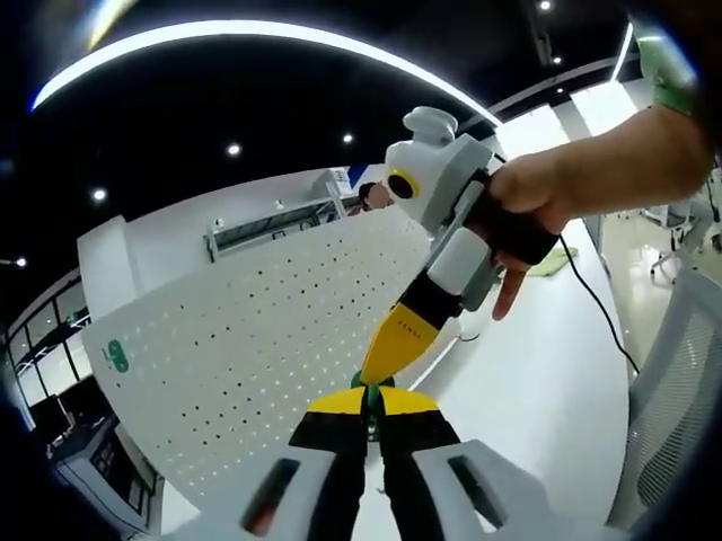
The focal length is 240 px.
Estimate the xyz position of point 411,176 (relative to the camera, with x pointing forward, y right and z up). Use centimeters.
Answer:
(15.6, 3.1, 7.0)

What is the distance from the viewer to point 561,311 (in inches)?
16.30

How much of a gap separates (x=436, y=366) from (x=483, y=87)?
14.988ft

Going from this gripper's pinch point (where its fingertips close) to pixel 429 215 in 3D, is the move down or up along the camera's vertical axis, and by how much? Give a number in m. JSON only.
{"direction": "up", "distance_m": 0.096}

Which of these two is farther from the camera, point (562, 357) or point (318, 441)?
point (562, 357)

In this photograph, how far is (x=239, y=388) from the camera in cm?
26.9

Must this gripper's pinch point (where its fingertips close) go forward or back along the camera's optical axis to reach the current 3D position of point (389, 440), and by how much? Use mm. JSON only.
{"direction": "back", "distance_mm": 64}

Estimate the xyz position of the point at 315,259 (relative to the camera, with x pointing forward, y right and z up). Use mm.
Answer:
(379, -84, 26)

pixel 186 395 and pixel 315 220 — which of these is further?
pixel 315 220

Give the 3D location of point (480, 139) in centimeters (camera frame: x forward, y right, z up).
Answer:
(469.2, 277.7, 336.4)

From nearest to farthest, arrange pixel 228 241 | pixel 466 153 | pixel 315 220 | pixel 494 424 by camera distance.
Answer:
pixel 466 153 < pixel 494 424 < pixel 228 241 < pixel 315 220

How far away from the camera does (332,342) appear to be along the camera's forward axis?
14.58 inches

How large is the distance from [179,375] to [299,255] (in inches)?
10.24

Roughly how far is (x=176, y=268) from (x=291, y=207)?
4.890ft

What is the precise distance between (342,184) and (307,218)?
64.5cm

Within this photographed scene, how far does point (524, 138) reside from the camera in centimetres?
388.5

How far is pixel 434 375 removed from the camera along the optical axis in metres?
0.47

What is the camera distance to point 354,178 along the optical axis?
150.24 inches

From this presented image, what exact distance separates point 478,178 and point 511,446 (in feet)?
1.03

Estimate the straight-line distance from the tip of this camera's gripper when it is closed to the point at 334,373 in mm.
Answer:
265

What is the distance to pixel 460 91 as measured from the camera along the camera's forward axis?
2269 mm

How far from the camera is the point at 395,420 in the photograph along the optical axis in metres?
0.07

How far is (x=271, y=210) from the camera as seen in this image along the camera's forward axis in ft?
9.29

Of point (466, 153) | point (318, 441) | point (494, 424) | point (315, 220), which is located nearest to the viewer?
point (318, 441)

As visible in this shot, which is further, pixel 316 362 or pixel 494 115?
pixel 494 115

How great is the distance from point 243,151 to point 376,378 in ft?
10.33

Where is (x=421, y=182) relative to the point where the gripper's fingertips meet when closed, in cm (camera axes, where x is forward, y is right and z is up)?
(2.9, 4.0, 11.5)
